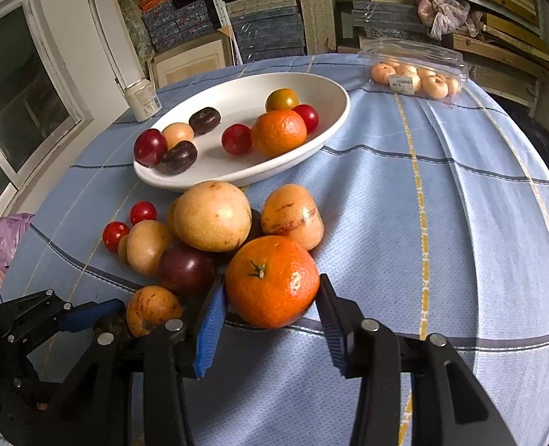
Operator: Compare the spot at (119, 95) with the spot at (307, 109): which one is closer to the camera?
Robot: The spot at (307, 109).
Operator: Distance of the spot at (307, 281) from the lens? No need to be exact.
Robot: 10 cm.
Operator: Give an estimate of the distance between the spot at (119, 95) and the spot at (365, 359). No need to be exact.
Robot: 169 cm.
Operator: Which one is less deep in the scene, the spot at (447, 216) or the spot at (464, 303)?
Robot: The spot at (464, 303).
Operator: Which sits further from the lens, the spot at (365, 359) or the spot at (116, 75)?
Robot: The spot at (116, 75).
